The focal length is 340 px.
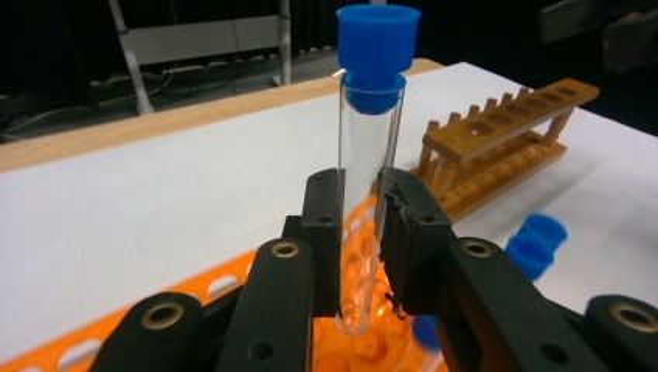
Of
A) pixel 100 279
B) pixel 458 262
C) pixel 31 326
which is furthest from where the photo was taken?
pixel 100 279

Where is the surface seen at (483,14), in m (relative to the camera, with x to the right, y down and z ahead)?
(0.528, -0.591, 1.148)

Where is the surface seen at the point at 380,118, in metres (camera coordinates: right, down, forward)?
(0.010, -0.014, 0.068)

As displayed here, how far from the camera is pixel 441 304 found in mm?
77

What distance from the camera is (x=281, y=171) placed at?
0.35m

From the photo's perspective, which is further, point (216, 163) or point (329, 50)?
point (329, 50)

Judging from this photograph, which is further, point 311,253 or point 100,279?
point 100,279

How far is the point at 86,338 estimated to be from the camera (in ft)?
0.52

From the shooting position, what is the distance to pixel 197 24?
156.1cm

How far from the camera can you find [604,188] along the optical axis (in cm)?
35.8

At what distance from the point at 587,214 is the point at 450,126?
182 mm

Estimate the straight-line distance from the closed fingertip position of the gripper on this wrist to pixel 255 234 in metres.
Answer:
0.18

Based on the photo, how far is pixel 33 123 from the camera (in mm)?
1554

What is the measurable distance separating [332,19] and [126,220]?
253.3 centimetres

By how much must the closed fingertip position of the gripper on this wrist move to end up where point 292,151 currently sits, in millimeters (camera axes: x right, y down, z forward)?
(-51, -47, 263)

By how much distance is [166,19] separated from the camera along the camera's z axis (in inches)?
69.51

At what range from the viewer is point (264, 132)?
40.2 cm

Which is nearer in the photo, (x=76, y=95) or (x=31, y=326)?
(x=31, y=326)

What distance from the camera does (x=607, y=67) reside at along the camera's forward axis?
7.15 inches

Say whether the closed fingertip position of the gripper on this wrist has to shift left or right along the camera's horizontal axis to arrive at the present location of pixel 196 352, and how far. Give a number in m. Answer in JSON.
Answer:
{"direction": "left", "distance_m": 0.032}

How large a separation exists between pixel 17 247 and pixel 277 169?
214 millimetres

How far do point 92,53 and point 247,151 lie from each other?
6.540ft

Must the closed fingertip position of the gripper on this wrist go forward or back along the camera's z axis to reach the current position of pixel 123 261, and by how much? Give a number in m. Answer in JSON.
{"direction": "forward", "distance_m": 0.136}

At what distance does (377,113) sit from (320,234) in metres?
0.03

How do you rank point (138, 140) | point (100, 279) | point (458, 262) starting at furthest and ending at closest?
point (138, 140) → point (100, 279) → point (458, 262)

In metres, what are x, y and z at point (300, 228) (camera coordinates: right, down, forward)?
(-0.007, 0.010, 0.078)

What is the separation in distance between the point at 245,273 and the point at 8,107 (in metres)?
2.14
